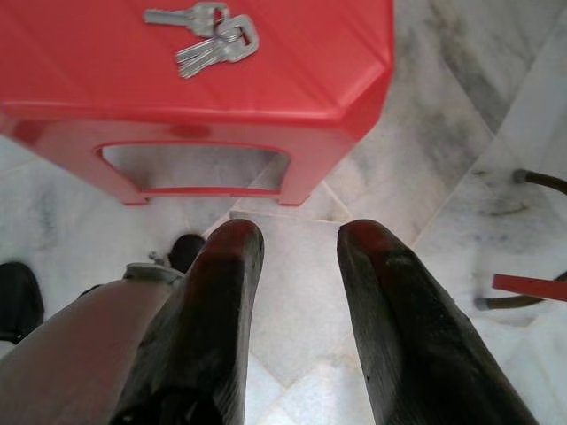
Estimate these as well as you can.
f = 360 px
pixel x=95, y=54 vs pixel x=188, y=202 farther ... pixel x=188, y=202
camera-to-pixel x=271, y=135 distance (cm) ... 23
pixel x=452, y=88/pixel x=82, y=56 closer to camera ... pixel x=82, y=56
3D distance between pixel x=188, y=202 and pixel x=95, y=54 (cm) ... 44
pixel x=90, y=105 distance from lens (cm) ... 20
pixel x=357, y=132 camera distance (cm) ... 23
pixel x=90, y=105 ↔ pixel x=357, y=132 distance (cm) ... 16
